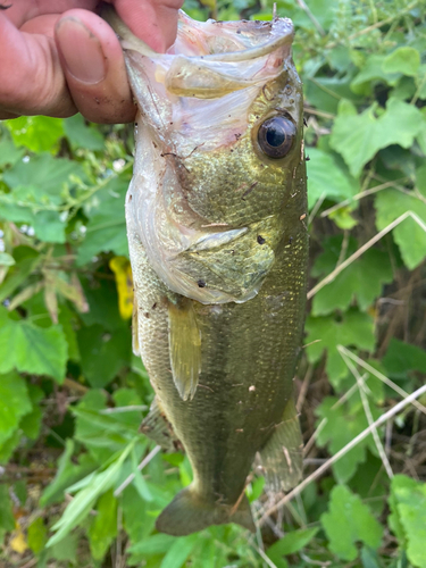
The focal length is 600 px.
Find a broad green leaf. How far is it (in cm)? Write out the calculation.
Position in the image: (88, 498)
Edge pixels: (48, 545), (132, 442)
Span in the image = √((132 - 48)² + (545 - 442)²) = 133 px
True span ≈ 7.0 cm
Distance from the camera = focal length × true span / span in the image = 600 × 7.0 / 133 = 31.6 cm
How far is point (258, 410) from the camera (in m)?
0.277
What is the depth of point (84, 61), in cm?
19.3
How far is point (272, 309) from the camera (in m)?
0.251
